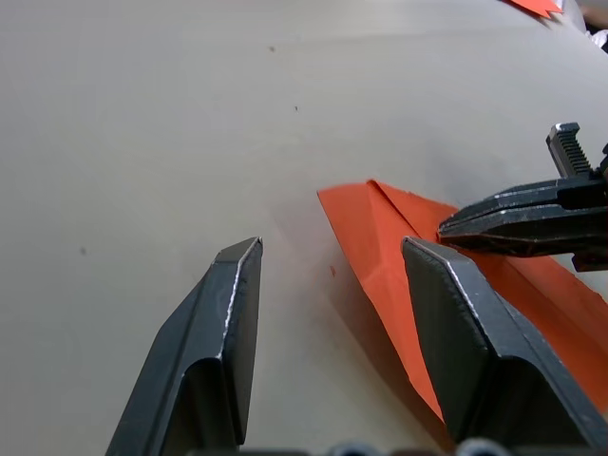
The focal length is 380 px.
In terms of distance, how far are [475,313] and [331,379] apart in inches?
2.89

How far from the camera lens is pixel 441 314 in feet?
0.245

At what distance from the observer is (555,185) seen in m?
0.164

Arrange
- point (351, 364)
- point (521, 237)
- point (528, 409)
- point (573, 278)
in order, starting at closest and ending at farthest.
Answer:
point (528, 409)
point (351, 364)
point (521, 237)
point (573, 278)

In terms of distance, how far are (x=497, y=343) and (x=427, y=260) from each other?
0.025m

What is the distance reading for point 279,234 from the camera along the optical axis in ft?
0.500

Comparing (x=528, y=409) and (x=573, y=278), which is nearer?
(x=528, y=409)

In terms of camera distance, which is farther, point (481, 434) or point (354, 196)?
point (354, 196)

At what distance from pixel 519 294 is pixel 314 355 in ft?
0.373

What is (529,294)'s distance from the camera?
0.605 feet

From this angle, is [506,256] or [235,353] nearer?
[235,353]

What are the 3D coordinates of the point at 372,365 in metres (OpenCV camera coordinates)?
(0.025, 0.050, 0.134)

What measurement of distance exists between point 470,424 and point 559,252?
0.136 meters

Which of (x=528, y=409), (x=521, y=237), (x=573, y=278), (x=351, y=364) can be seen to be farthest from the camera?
(x=573, y=278)

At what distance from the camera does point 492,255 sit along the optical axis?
0.185m

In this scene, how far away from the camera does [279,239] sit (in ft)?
0.495

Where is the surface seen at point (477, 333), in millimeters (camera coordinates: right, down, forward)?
(29, 18, 62)

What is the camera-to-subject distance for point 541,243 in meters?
0.164

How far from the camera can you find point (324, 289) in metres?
0.145

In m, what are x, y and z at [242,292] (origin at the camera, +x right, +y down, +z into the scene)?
(-0.012, 0.013, 0.072)

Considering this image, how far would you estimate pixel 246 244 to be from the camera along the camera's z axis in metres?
0.091
